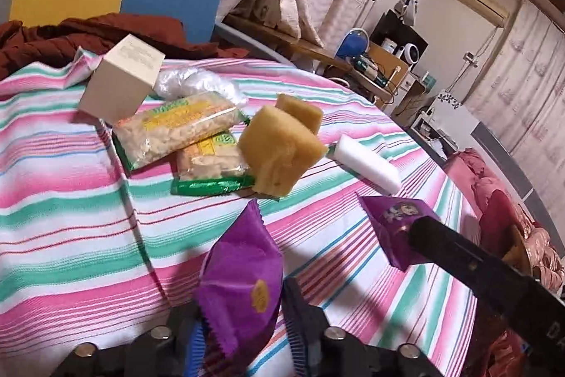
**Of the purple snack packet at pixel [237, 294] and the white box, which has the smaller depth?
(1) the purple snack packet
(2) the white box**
(1) the purple snack packet

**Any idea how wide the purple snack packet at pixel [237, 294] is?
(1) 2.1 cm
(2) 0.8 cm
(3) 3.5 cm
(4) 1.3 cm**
(3) 3.5 cm

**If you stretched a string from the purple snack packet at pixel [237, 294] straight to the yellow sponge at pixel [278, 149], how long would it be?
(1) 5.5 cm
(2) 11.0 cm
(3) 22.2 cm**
(2) 11.0 cm

